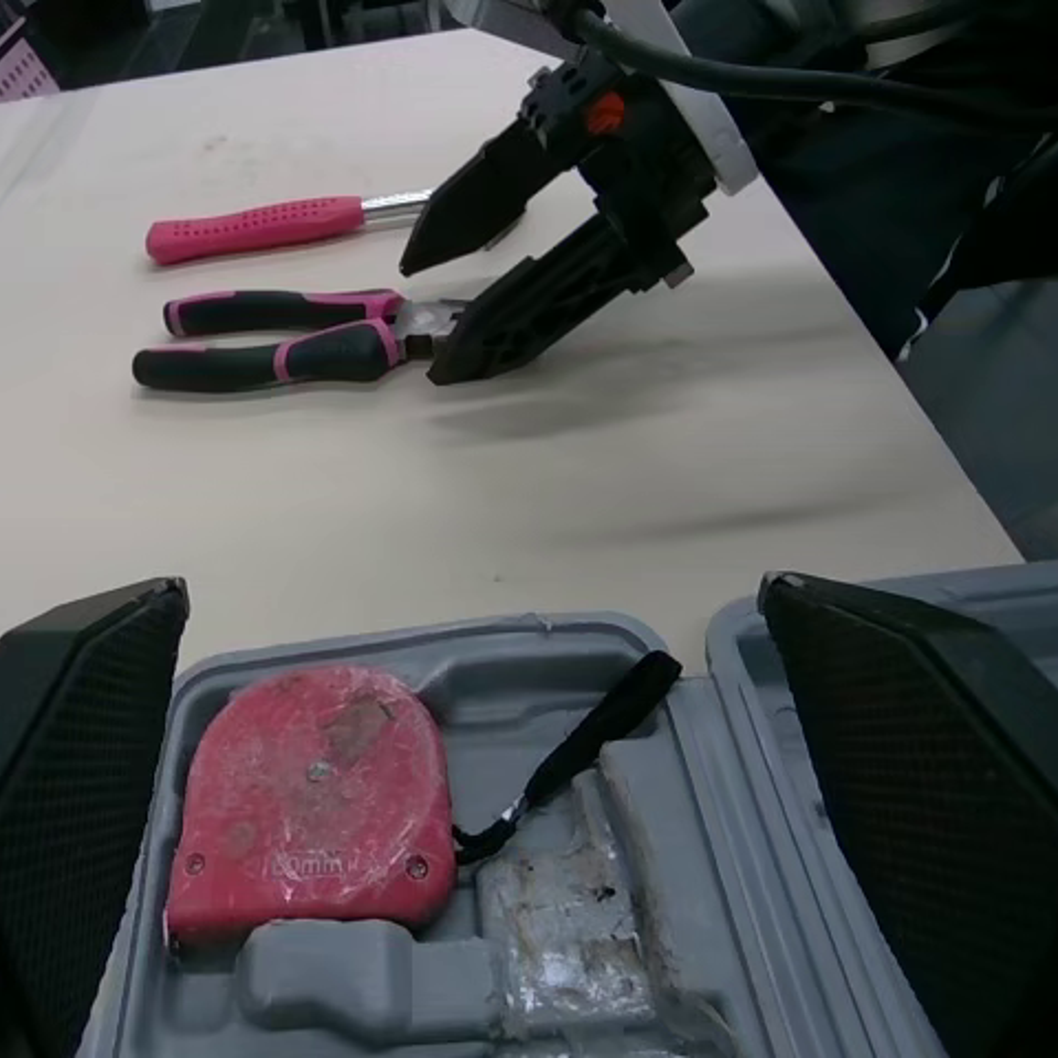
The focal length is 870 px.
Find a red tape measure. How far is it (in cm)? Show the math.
Location: (314, 796)
Edges: (182, 810), (447, 786)
Size in the image = √((447 - 182)² + (810 - 786)²) = 266 px
Actual size ≈ 6.0 cm
Distance = focal length × actual size / size in the image = 870 × 6.0 / 266 = 19.6 cm
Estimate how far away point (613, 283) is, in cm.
27.4
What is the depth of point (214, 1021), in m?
0.170
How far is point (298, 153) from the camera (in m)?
0.497
